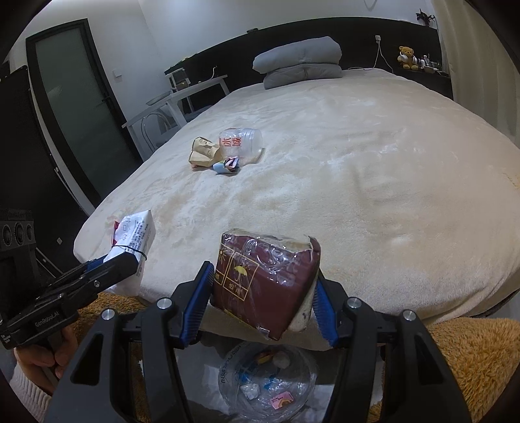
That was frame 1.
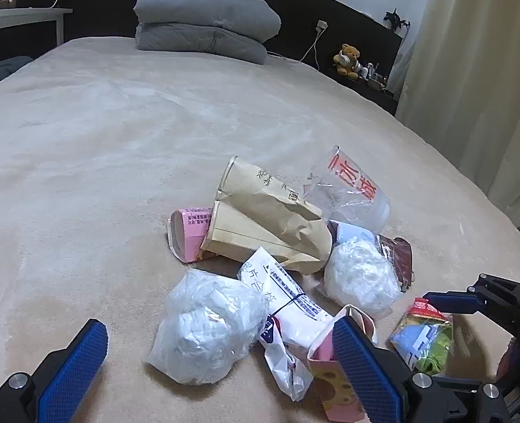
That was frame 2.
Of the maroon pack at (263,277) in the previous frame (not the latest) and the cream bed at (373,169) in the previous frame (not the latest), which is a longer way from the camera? the cream bed
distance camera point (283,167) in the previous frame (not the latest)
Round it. ~0.33 m
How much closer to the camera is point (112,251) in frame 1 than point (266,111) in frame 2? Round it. 0.37 m
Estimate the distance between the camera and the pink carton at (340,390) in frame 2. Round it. ~0.11 m
